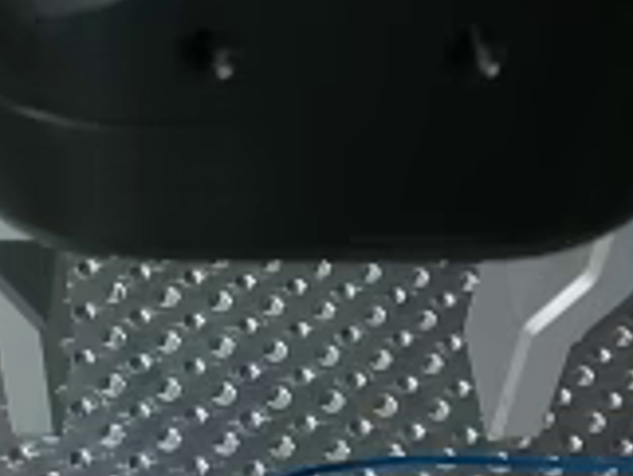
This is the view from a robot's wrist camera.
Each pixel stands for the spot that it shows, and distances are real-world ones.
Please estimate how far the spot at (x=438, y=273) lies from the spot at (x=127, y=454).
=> 0.151 m.
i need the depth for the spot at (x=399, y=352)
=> 0.450 m.
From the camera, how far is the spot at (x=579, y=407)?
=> 0.455 m.
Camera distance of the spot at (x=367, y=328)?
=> 0.453 m.
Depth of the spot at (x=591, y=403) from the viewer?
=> 0.458 m.
